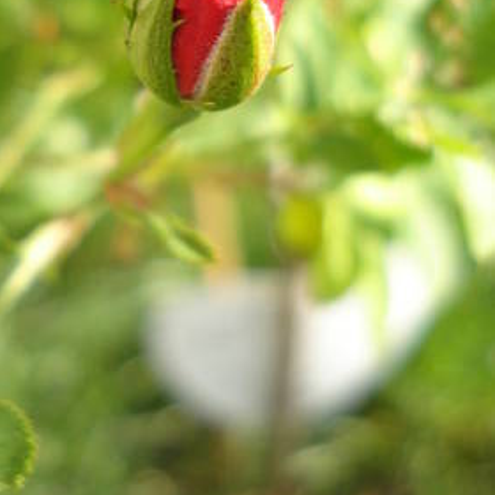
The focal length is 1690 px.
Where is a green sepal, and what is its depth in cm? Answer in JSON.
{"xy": [159, 7], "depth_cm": 17.7}
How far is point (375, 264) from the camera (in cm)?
30.6
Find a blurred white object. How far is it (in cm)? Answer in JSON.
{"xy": [246, 343], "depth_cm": 51.6}
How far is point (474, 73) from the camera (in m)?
0.27
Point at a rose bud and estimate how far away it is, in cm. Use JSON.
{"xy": [207, 9], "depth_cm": 17.6}
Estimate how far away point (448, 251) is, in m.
0.30
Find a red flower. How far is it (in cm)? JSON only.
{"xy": [214, 0], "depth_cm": 17.5}
